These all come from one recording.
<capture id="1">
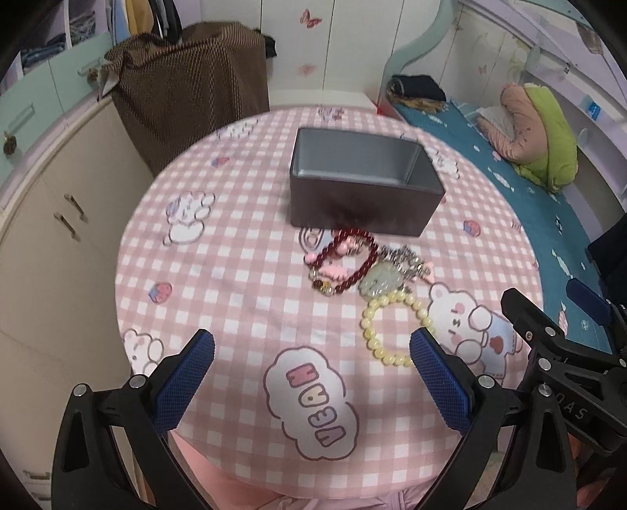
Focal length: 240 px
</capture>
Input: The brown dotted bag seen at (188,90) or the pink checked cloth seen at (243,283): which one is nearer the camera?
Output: the pink checked cloth
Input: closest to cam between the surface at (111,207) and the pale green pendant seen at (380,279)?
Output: the pale green pendant seen at (380,279)
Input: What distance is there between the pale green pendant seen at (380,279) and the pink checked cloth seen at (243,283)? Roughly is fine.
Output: roughly 5 inches
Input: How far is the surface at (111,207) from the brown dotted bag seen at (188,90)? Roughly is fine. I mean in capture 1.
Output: roughly 19 inches
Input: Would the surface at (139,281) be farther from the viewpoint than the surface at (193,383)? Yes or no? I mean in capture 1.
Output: yes
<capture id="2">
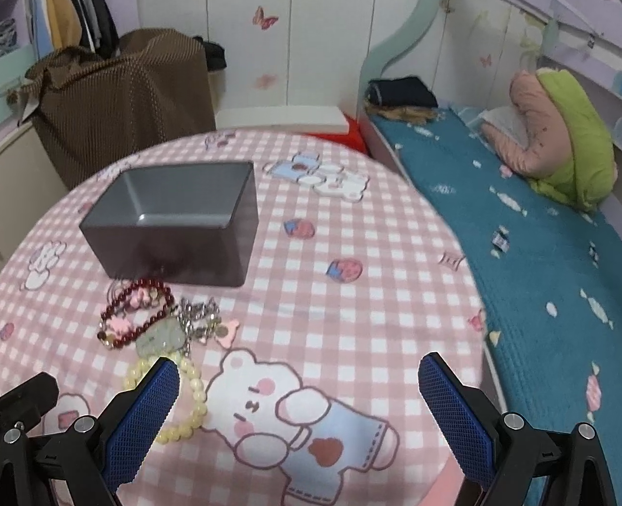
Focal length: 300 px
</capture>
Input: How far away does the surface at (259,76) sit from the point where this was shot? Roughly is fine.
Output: roughly 54 inches
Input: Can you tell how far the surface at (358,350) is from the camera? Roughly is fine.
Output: roughly 8 inches
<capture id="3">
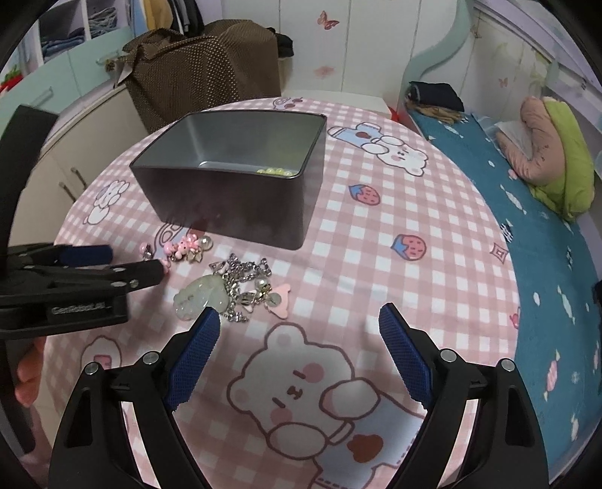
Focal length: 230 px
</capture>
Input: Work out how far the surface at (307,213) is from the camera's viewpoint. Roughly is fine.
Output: roughly 7 inches
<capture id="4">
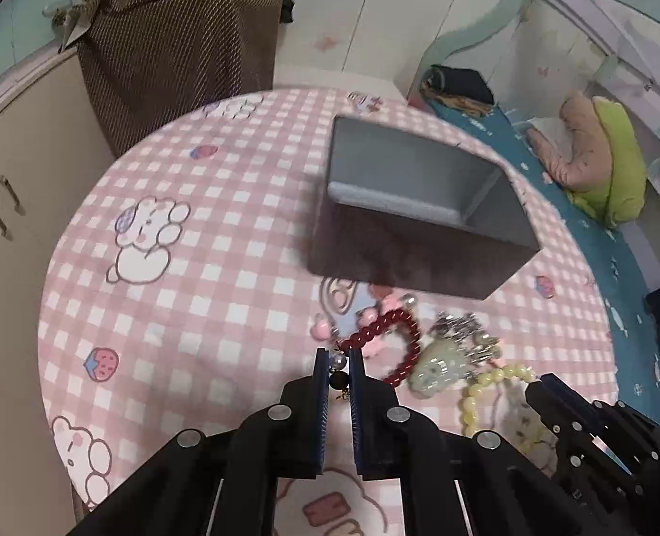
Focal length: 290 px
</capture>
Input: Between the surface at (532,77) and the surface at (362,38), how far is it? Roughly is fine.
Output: roughly 41 inches
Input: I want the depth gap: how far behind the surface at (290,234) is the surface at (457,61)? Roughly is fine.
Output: roughly 38 inches
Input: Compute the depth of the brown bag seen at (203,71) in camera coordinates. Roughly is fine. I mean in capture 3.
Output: roughly 22 inches
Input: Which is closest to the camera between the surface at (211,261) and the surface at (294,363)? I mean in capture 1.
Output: the surface at (294,363)
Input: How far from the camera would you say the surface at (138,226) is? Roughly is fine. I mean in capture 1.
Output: roughly 9 inches
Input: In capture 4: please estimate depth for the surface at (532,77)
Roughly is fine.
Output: roughly 46 inches
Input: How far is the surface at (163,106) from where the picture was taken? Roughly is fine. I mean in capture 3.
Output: roughly 28 inches
